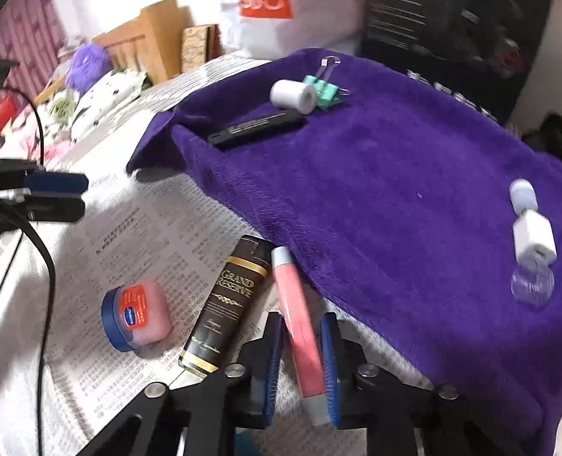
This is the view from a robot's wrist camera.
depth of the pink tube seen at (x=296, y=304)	114 mm
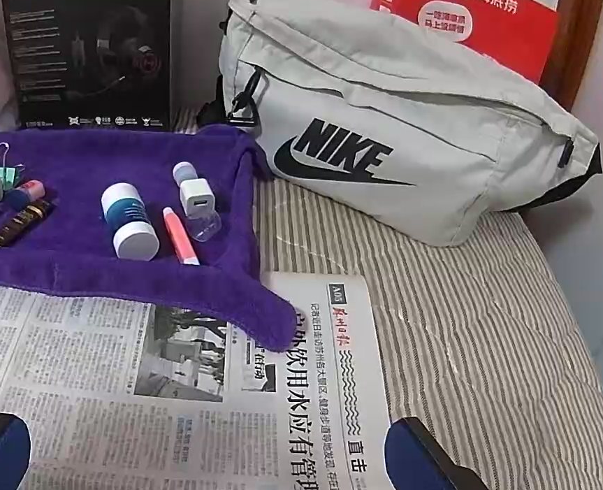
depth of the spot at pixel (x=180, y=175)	416 mm
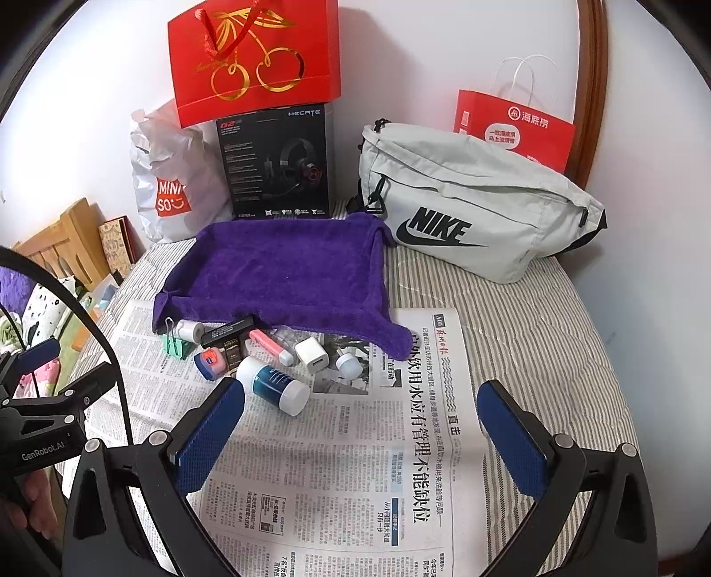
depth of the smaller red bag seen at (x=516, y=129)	360 mm
